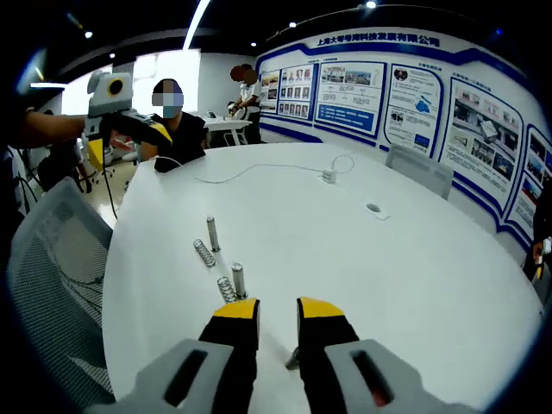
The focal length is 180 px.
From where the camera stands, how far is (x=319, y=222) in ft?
1.18

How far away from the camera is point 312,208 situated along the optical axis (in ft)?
1.32

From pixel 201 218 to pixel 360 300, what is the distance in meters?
0.31

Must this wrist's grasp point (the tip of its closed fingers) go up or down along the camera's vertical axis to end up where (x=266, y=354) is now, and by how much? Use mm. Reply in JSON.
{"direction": "down", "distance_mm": 84}

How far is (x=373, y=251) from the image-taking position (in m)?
0.29

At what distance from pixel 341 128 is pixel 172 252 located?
8.762 ft

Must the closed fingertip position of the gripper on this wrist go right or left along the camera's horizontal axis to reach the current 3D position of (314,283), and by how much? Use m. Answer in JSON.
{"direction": "right", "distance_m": 0.044}

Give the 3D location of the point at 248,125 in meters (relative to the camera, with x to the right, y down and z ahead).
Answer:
(-0.431, -1.248, 2.345)

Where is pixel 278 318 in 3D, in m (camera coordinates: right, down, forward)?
(-0.001, 0.122, 0.186)

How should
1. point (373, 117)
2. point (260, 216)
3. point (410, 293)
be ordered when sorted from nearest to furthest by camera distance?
1. point (410, 293)
2. point (260, 216)
3. point (373, 117)

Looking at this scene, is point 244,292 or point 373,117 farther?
point 373,117

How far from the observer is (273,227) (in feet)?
1.09

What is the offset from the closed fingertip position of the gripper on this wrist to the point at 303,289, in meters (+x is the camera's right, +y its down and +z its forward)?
(0.027, 0.038, 0.099)

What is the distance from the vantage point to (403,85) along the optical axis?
1.32m

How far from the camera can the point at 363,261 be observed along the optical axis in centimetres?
27.3

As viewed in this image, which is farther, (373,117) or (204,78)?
(204,78)

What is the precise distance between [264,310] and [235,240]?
0.13 metres

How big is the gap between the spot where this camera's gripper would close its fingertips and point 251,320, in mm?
52

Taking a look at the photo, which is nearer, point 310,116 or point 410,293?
point 410,293

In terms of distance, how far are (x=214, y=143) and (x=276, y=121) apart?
1.92 meters

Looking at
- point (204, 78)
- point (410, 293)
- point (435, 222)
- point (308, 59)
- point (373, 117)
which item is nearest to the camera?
point (410, 293)

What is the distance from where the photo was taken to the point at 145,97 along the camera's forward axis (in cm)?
265.9

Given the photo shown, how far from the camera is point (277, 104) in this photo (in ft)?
11.22

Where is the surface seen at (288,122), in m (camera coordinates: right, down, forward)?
(0.183, -1.799, 3.298)

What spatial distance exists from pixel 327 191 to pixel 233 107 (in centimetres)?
249.5

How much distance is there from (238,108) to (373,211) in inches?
101.06

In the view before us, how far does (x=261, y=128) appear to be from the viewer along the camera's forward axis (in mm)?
4253
